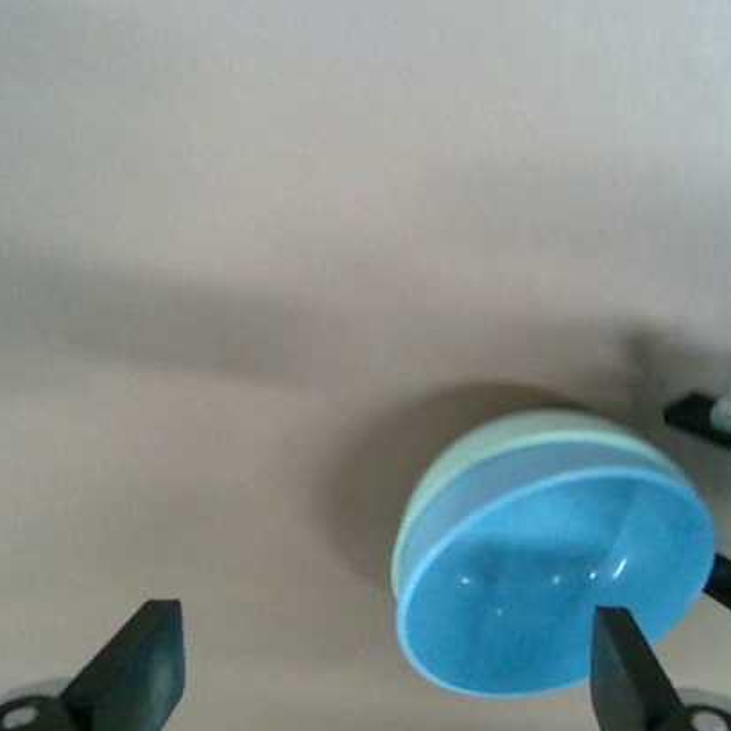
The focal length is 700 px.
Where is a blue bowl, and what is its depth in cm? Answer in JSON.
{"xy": [554, 586], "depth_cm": 33.0}
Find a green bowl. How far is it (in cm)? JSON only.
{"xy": [430, 479], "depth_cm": 27.5}
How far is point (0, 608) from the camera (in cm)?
34.6
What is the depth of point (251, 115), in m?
0.25
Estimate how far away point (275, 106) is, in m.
0.25
